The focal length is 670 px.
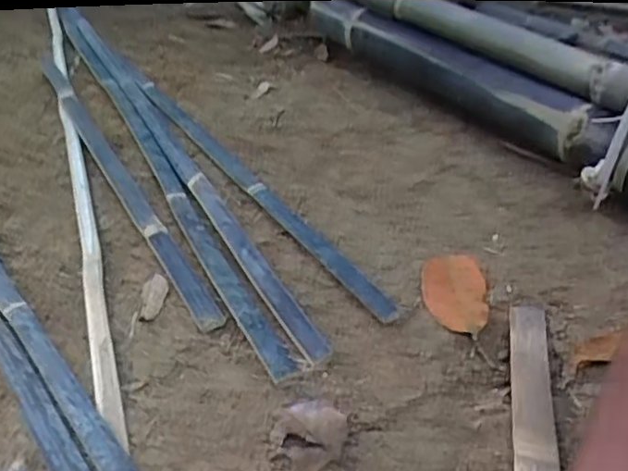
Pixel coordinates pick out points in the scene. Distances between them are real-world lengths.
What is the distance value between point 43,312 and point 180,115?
0.509 metres

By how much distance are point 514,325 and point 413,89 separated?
59.3 cm

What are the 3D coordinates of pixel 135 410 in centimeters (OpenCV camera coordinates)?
(-17.1, 16.8, 64.7)

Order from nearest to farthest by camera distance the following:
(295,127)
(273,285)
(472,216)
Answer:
(273,285) < (472,216) < (295,127)

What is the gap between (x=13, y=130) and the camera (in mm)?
1252

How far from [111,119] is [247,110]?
241mm

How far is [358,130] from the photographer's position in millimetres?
1065

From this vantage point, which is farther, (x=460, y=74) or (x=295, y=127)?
(x=295, y=127)

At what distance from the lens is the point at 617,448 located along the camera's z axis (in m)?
0.317

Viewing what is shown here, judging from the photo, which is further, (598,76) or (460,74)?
(460,74)

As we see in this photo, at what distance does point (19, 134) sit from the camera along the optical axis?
123.4 cm

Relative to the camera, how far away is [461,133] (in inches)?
40.85

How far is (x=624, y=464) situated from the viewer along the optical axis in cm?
31.0

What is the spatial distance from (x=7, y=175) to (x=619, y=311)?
936 millimetres

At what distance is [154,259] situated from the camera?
85.4 cm

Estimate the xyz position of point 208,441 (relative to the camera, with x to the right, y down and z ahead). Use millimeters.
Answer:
(-95, 186, 610)

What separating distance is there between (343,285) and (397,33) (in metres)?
0.505

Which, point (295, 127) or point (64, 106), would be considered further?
point (64, 106)

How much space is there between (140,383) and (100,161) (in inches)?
20.06

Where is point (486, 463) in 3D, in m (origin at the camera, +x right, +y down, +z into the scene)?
(0.145, 0.191, 0.565)

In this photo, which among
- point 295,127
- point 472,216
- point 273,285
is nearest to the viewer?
point 273,285

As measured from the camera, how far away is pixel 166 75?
144.7cm

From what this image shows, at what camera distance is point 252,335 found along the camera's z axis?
70.2 cm
